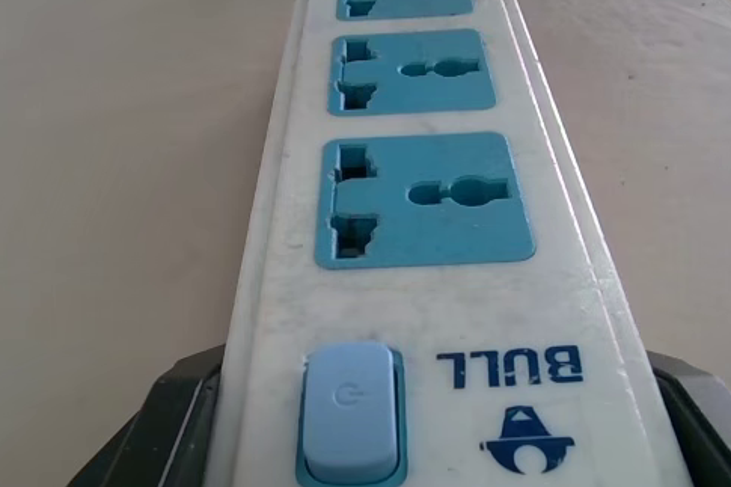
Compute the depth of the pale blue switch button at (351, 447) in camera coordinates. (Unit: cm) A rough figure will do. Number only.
7
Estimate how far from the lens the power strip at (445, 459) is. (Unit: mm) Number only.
68
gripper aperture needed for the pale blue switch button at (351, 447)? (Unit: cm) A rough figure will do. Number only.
1
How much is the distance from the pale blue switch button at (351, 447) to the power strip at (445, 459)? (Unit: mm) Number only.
11
